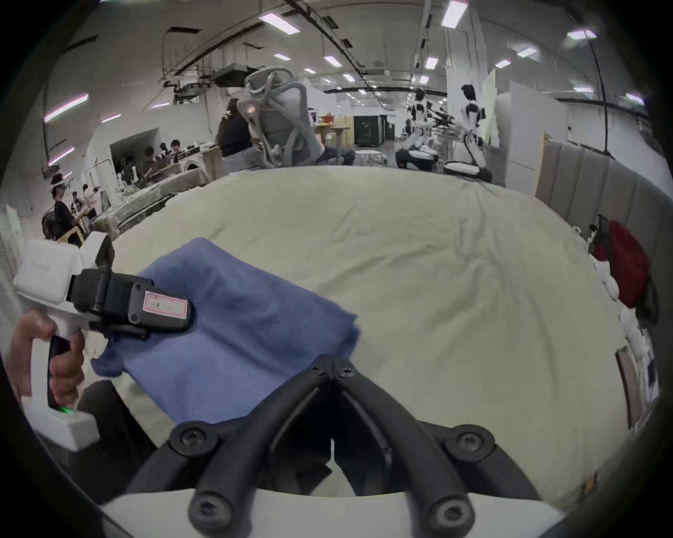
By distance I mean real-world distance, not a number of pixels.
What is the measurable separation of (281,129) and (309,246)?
1134 mm

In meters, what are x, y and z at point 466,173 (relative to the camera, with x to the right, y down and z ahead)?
(1.726, -1.268, 2.094)

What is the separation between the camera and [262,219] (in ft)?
1.489

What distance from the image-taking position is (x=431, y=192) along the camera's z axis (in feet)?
1.901

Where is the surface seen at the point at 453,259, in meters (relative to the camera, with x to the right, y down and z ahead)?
(0.192, -0.017, 0.292)

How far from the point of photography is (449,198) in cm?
53.3

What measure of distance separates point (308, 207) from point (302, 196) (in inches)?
4.17

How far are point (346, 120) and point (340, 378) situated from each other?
7.551m

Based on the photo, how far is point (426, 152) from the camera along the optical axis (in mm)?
2969

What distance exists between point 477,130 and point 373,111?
496.7cm

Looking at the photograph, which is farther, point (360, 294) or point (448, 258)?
point (448, 258)

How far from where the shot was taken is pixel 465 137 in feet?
6.420

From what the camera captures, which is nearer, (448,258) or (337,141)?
(448,258)

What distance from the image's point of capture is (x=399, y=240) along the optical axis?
0.341 m

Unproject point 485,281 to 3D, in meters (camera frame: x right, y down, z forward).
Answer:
(0.224, 0.018, 0.246)

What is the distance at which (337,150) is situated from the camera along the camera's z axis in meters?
1.352

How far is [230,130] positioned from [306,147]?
793 mm

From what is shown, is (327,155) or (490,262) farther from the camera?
(327,155)

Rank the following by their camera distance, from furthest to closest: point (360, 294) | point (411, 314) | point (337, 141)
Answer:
point (337, 141) > point (360, 294) > point (411, 314)

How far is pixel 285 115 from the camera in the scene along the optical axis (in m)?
0.935

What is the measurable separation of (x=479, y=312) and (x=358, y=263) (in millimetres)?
183

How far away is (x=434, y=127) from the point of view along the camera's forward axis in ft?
8.422

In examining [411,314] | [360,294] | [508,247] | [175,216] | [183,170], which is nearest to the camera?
[411,314]
